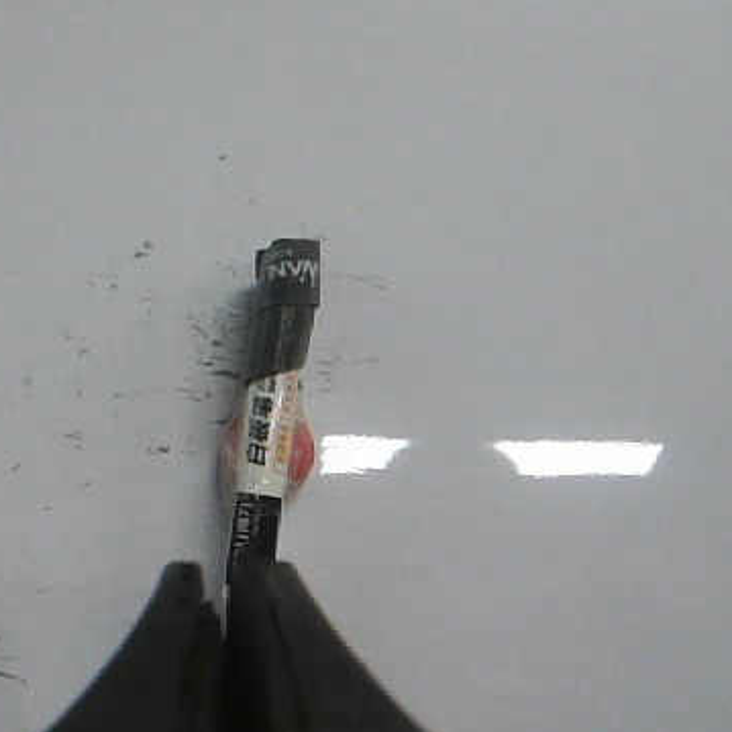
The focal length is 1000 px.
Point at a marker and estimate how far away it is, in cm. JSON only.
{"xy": [284, 306], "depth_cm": 29.8}
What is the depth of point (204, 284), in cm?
33.6
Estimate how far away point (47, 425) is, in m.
0.33
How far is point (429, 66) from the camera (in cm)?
34.2
